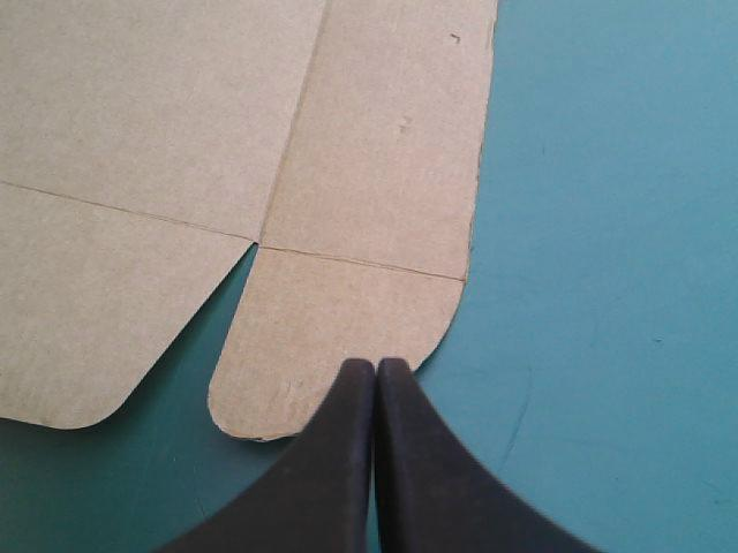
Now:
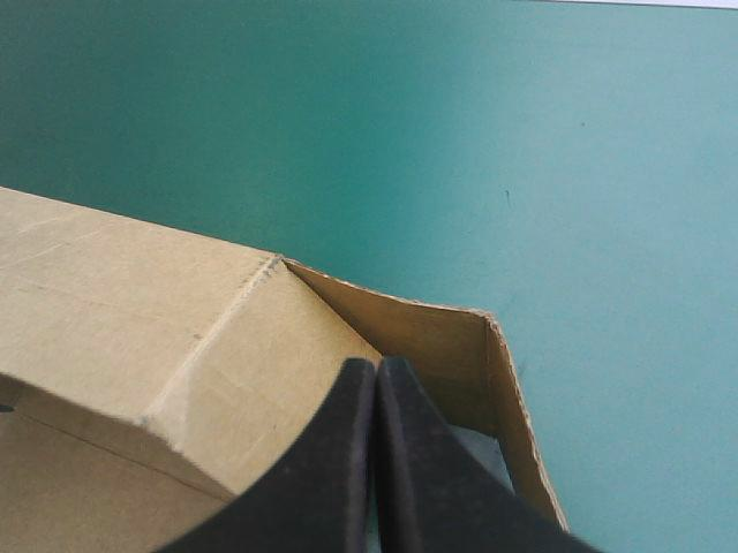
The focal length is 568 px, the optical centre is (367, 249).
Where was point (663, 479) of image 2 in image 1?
[669, 49]
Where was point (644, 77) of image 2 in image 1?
out of view
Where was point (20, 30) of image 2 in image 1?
out of view
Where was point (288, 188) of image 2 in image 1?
out of view
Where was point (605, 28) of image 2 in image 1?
out of view
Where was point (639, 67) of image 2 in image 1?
out of view
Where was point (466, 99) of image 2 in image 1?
out of view
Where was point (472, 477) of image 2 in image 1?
on the gripper
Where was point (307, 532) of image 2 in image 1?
on the gripper
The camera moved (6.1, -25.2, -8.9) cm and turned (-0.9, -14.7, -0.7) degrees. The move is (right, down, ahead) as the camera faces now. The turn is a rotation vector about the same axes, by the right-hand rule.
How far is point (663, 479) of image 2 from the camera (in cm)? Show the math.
Match in image 1: (669, 49)
Lens distortion: small
Without the rotation = (669, 49) rotated by (0.9, 14.7, 0.7) degrees = (897, 3)
Parallax in y = 3 - 479 = -476 px
Pixels from centre = 3 - 249 = -246 px
Depth = (focal length * move down - pixels from centre * move ahead) / parallax = (568 * (-25.2) - (-246) * (-8.9)) / (-476) = (-14313.6 - 2189.4) / (-476) = -16503 / (-476) = 34.7 cm
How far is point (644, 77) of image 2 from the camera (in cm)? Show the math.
Match in image 1: out of view, so can't triangulate
Depth by eye ≈ 48.2 cm
